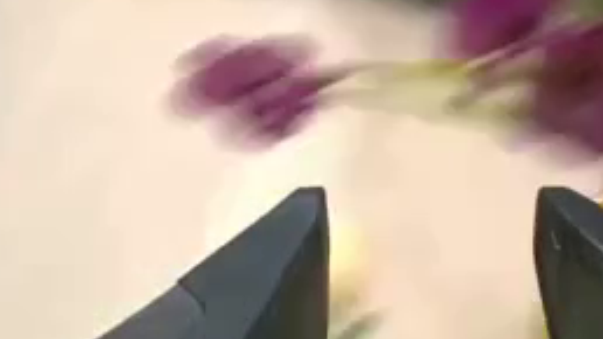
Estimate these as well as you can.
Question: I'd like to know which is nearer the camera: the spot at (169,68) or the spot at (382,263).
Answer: The spot at (382,263)

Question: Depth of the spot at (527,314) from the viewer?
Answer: 41.1 cm

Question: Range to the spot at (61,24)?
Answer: 61.5 cm

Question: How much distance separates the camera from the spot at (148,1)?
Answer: 63.6 cm

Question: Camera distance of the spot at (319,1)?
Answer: 62.7 cm

